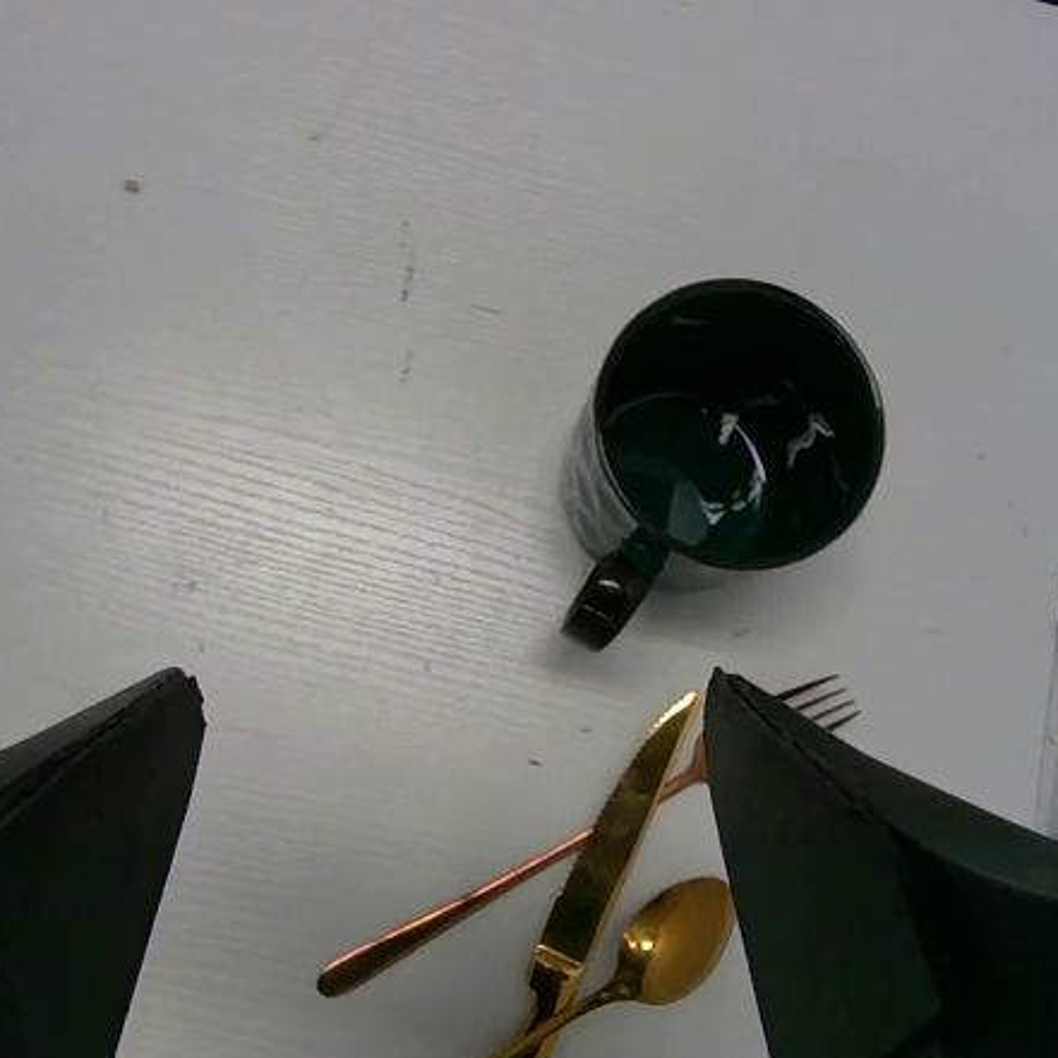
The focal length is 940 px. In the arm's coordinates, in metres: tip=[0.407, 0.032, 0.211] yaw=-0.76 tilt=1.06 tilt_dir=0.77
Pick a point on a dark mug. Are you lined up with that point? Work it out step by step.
Dark mug: pixel (730, 442)
Spot straight below the gripper: (436, 728)
Error right in the image ≈ 0.109 m
Error up in the image ≈ 0.109 m
Image right, in the arm's axes = (cos(yaw), sin(yaw)) = (cos(-0.76), sin(-0.76)) = (0.725, -0.689)
Image up, in the arm's axes = (-sin(yaw), cos(yaw)) = (0.689, 0.725)
Move = error right · image right + error up · image up = 0.109 · (0.725, -0.689) + 0.109 · (0.689, 0.725) = (0.154, 0.004) m
New position = tip + move = (0.407, 0.032) + (0.154, 0.004) = (0.561, 0.036) m
Distance to move = √(0.154² + 0.004²) = 0.154 m
Lined up (within 0.02 m)? 0.154 ≥ 0.02, so no
